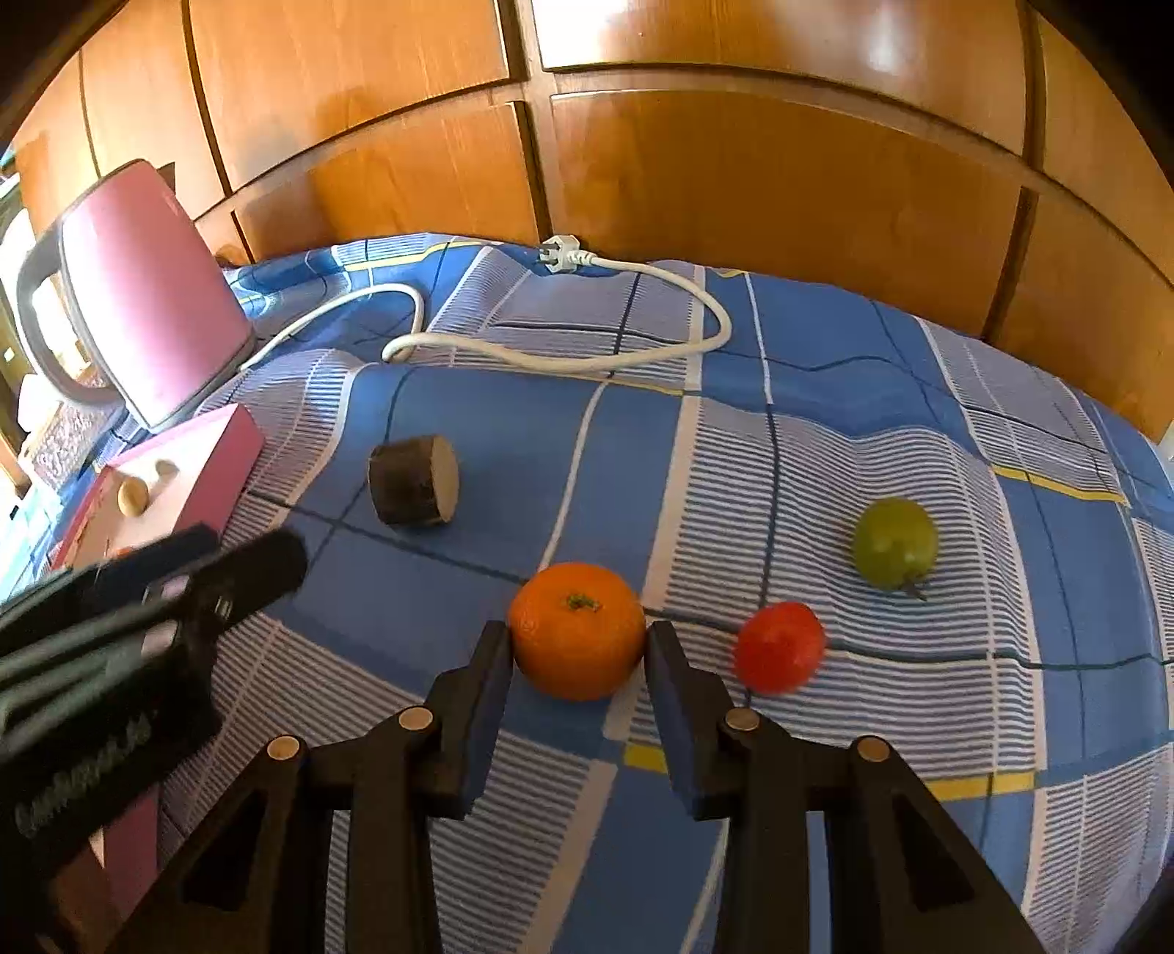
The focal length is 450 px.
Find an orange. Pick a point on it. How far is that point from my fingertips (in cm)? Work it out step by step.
Where the fingertips would meet: at (580, 636), depth ≈ 12.9 cm
Orange: at (577, 621), depth ≈ 10.7 cm
Ahead = object depth − fingertip depth = 10.7 − 12.9 = -2.2 cm
Right of the fingertips ≈ -0.1 cm
Down from the fingertips ≈ -1.0 cm
Total distance = √(ahead² + right² + down²) = √((-2.2)² + (-0.1)² + (-1.0)²) = 2.4 cm
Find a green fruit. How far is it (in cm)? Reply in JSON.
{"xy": [894, 544], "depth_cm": 12.0}
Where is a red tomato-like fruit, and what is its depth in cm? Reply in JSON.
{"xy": [780, 641], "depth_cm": 10.6}
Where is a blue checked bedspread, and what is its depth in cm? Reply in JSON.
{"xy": [719, 478], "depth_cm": 16.1}
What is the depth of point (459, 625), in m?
0.143
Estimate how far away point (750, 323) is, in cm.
23.5
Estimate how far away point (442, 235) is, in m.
0.317
